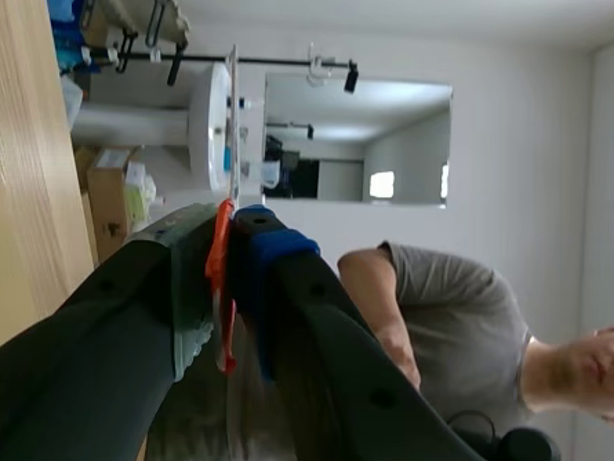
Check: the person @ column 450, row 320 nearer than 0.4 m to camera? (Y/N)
N.
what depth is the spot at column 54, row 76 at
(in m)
Approx. 0.462 m.
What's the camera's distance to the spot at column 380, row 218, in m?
Approx. 2.450 m.
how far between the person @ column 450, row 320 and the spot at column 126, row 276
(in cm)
Approx. 96.4 cm.
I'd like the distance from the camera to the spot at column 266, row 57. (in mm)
Approx. 2365 mm.
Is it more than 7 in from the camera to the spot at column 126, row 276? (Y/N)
N.
